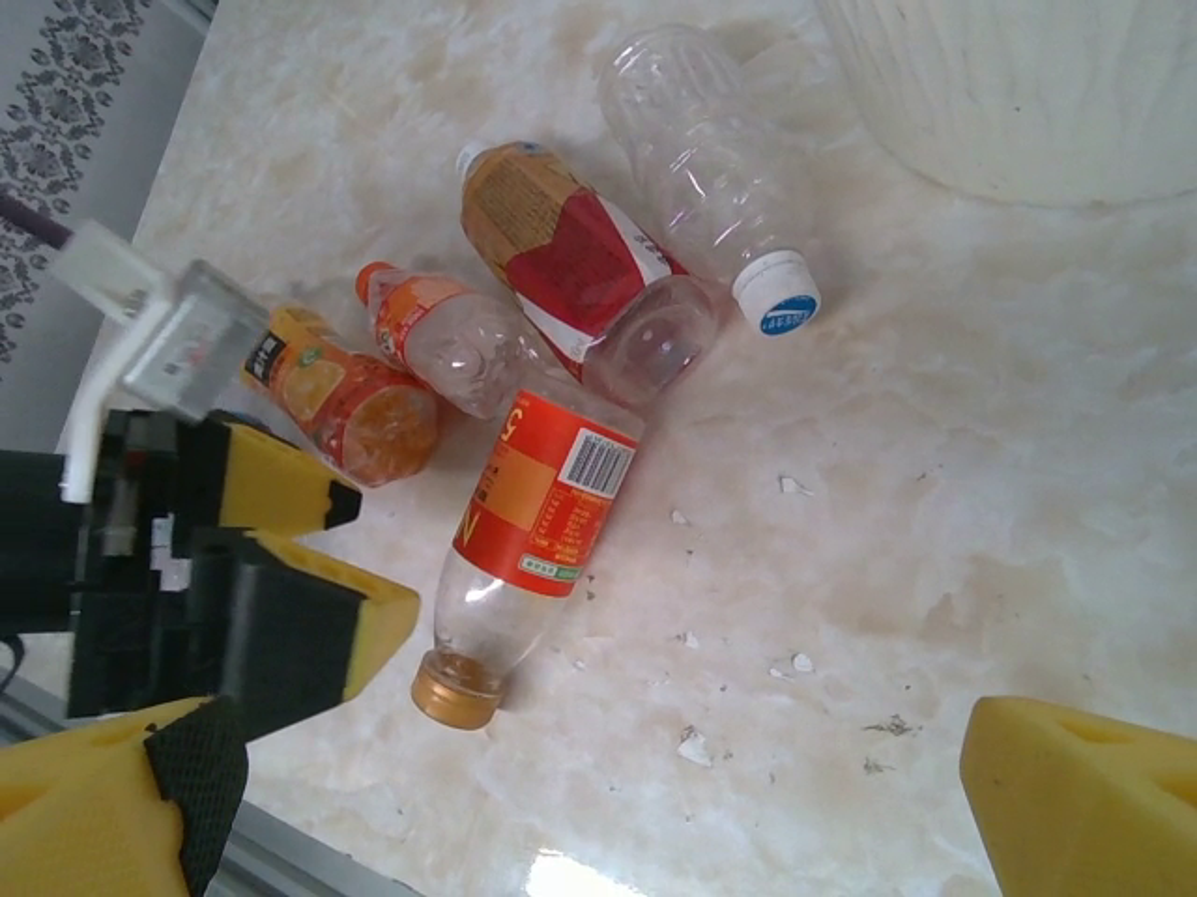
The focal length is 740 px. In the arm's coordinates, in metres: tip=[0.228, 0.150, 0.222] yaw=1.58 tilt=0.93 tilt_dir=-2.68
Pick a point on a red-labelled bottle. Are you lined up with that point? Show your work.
Red-labelled bottle: at (571, 262)
Where the gripper would land if it went straight down: (895, 725)
Offset right in the picture ≈ -0.094 m
Offset up in the picture ≈ 0.188 m
Picture right, in the arm's axes = (cos(yaw), sin(yaw)) = (cos(1.58), sin(1.58)) = (-0.009, 1.000)
Picture up, in the arm's axes = (-sin(yaw), cos(yaw)) = (-1.000, -0.009)
Move = offset right · picture right + offset up · picture up = -0.094 · (-0.009, 1.000) + 0.188 · (-1.000, -0.009) = (-0.187, -0.096) m
Target = tip + move = (0.228, 0.150) + (-0.187, -0.096) = (0.041, 0.054) m
Distance to move = √((-0.187)² + (-0.096)²) = 0.210 m
Lined up (within 0.02 m)? 0.210 ≥ 0.02, so no
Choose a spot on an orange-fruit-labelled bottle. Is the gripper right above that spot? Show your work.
Orange-fruit-labelled bottle: at (346, 402)
Where the gripper would land if it went straight down: (895, 725)
Offset right in the picture ≈ -0.232 m
Offset up in the picture ≈ 0.155 m
Picture right, in the arm's axes = (cos(yaw), sin(yaw)) = (cos(1.58), sin(1.58)) = (-0.009, 1.000)
Picture up, in the arm's axes = (-sin(yaw), cos(yaw)) = (-1.000, -0.009)
Move = offset right · picture right + offset up · picture up = -0.232 · (-0.009, 1.000) + 0.155 · (-1.000, -0.009) = (-0.153, -0.233) m
Target = tip + move = (0.228, 0.150) + (-0.153, -0.233) = (0.075, -0.083) m
Distance to move = √((-0.153)² + (-0.233)²) = 0.279 m
Lined up (within 0.02 m)? 0.279 ≥ 0.02, so no
